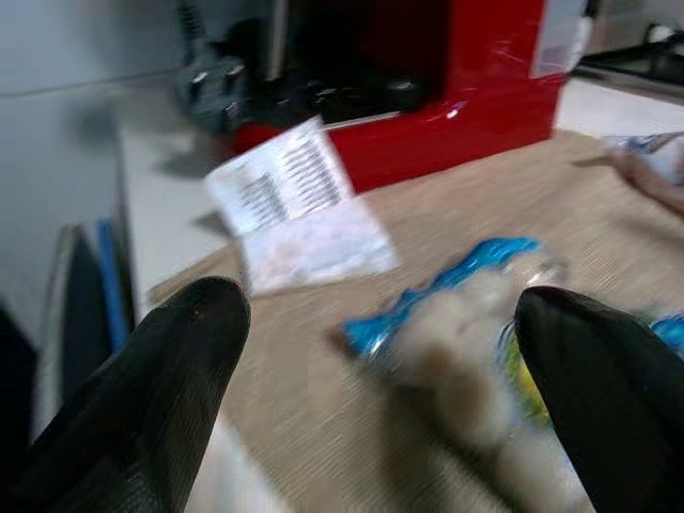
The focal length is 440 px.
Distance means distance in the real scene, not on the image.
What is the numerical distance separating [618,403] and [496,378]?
7.4 cm

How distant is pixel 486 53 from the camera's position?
0.28 meters

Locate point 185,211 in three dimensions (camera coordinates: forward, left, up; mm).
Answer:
(270, 98, 30)

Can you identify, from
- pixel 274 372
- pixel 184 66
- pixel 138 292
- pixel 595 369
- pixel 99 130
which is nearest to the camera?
pixel 595 369

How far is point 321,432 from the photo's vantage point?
146mm

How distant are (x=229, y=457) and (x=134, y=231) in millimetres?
166

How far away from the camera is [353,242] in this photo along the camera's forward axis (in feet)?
0.75

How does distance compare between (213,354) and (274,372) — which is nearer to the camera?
(213,354)

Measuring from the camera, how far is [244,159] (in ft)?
0.80

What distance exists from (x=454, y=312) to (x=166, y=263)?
0.15 m

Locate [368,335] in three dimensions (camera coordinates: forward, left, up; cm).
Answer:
(17.4, -1.0, -3.1)

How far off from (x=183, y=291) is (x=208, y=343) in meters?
0.01

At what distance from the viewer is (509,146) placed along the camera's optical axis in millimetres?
329

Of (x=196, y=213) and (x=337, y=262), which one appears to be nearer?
(x=337, y=262)

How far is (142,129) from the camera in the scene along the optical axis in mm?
372

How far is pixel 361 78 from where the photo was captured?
30.6cm

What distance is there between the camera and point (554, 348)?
8.6 cm

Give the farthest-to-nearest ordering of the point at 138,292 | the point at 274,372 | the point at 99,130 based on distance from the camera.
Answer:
the point at 99,130
the point at 138,292
the point at 274,372

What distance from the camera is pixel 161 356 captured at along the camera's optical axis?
0.217 ft

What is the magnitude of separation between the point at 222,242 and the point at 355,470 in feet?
0.48

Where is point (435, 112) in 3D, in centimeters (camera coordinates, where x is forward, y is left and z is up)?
(28.8, -6.2, 9.8)

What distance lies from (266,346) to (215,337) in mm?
98

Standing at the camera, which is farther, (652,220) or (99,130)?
(99,130)
